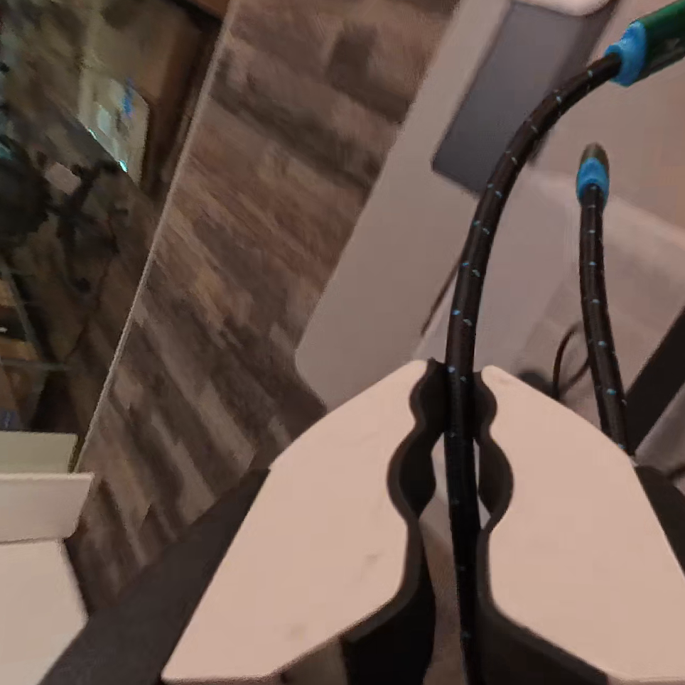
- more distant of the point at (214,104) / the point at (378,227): the point at (214,104)
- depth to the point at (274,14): 2.40 m
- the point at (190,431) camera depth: 2.47 m
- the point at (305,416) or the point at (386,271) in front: the point at (386,271)
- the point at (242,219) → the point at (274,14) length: 0.76 m
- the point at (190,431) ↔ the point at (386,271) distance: 2.01 m
